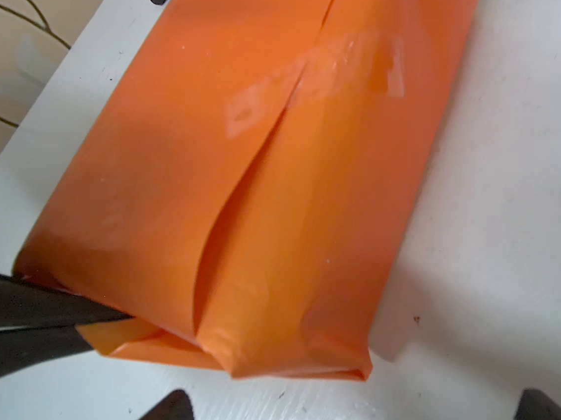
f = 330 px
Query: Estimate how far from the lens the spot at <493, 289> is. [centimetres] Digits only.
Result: 11.5
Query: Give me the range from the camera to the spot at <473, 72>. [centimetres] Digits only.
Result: 15.3
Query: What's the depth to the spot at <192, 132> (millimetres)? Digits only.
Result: 124
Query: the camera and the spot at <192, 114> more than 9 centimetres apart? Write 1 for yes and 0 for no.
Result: 1
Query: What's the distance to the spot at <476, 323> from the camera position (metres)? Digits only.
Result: 0.115
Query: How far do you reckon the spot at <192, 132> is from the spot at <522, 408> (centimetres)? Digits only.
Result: 12.7
